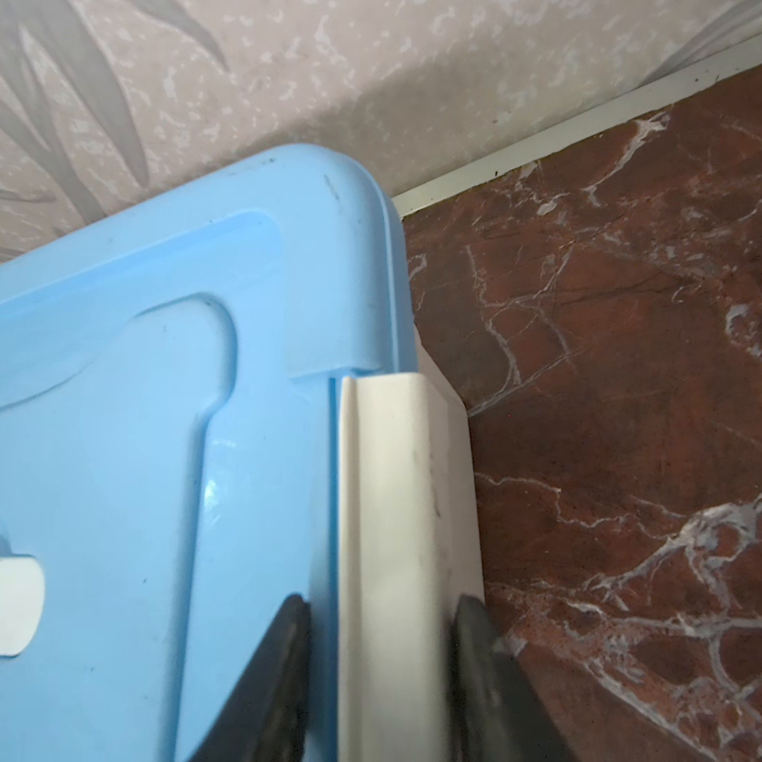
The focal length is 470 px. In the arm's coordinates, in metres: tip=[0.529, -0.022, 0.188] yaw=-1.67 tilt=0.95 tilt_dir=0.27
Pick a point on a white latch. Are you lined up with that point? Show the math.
White latch: at (398, 478)
Where the gripper would land, going straight down: (371, 616)
Error right in the picture ≈ 0.009 m
Error up in the picture ≈ 0.024 m
Picture right, in the arm's axes = (cos(yaw), sin(yaw)) = (cos(-1.67), sin(-1.67)) = (-0.099, -0.995)
Picture up, in the arm's axes = (-sin(yaw), cos(yaw)) = (0.995, -0.099)
Move = error right · picture right + error up · picture up = 0.009 · (-0.099, -0.995) + 0.024 · (0.995, -0.099) = (0.023, -0.011) m
New position = tip + move = (0.529, -0.022) + (0.023, -0.011) = (0.552, -0.033) m
Distance to move = √(0.023² + (-0.011)²) = 0.025 m
Lined up (within 0.02 m)? 0.025 ≥ 0.02, so no
